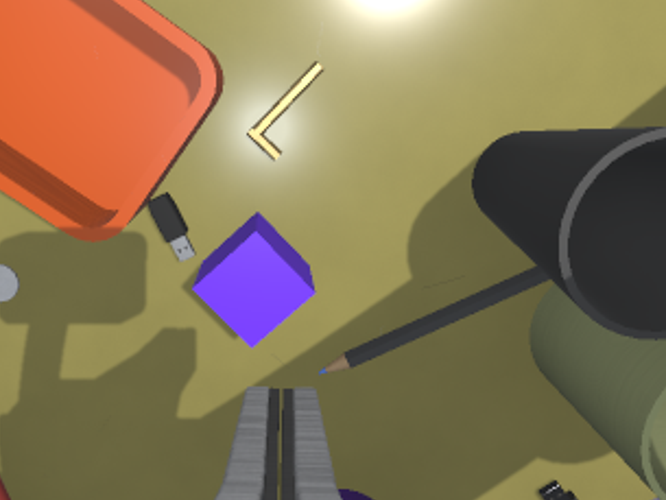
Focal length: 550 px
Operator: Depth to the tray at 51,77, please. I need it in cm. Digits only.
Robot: 24.7
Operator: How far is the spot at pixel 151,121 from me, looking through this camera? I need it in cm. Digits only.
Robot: 25.9
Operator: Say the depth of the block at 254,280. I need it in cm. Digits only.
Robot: 25.1
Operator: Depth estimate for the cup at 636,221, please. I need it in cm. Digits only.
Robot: 24.7
